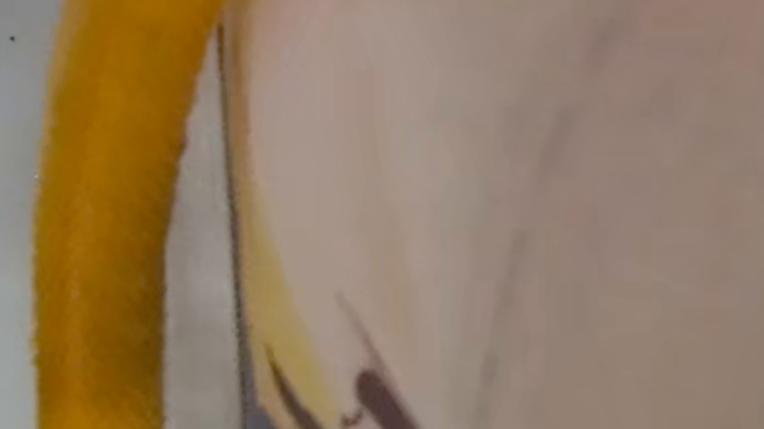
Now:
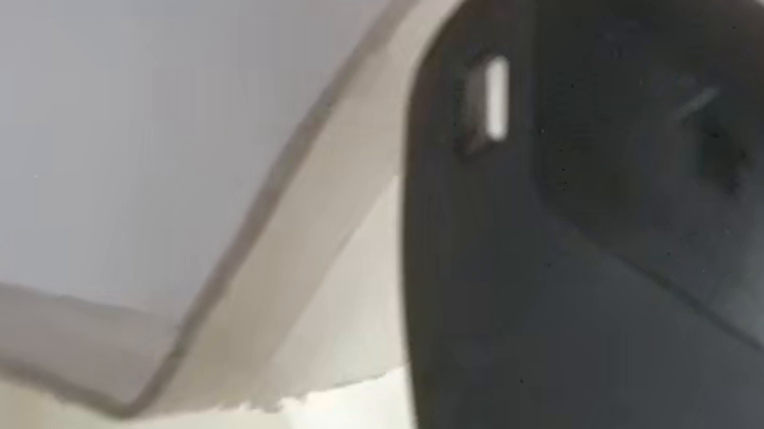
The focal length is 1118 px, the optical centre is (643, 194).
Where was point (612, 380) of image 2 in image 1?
moved
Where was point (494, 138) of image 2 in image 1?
moved
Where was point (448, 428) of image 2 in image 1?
moved
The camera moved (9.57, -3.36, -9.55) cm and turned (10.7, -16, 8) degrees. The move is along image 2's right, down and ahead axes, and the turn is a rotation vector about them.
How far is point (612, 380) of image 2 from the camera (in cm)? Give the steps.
Same point in image 1: it moved, so can't triangulate
Estimated depth ≈ 6.7 cm
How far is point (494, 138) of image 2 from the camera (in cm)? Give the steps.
Same point in image 1: it moved, so can't triangulate
Estimated depth ≈ 6.9 cm
